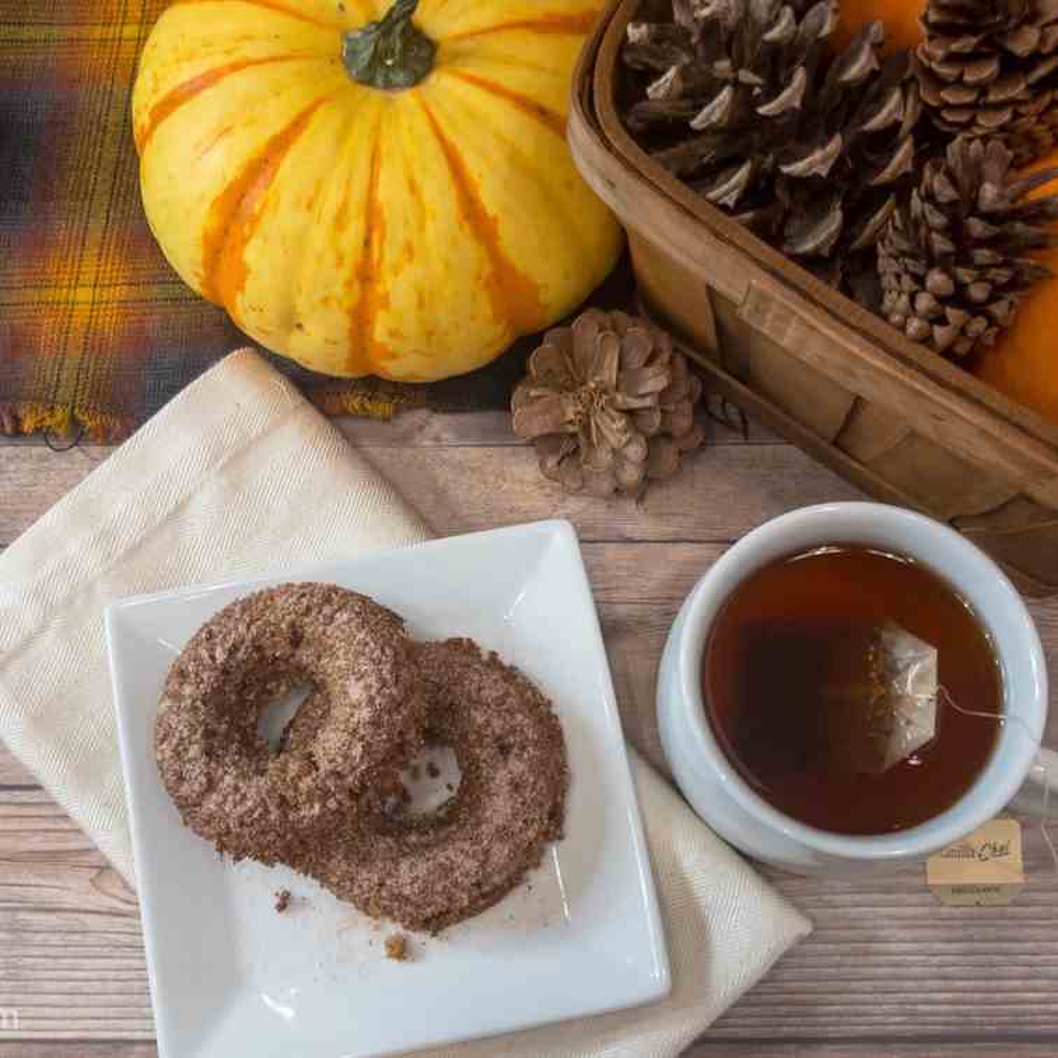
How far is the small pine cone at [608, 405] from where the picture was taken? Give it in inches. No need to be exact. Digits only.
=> 21
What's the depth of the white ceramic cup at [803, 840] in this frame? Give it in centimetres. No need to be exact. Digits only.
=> 44
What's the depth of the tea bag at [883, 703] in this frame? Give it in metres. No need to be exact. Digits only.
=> 0.48
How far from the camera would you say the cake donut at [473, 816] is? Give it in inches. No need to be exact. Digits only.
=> 20
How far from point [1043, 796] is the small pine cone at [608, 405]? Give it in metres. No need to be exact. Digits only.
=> 0.16
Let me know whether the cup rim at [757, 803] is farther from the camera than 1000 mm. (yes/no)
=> no
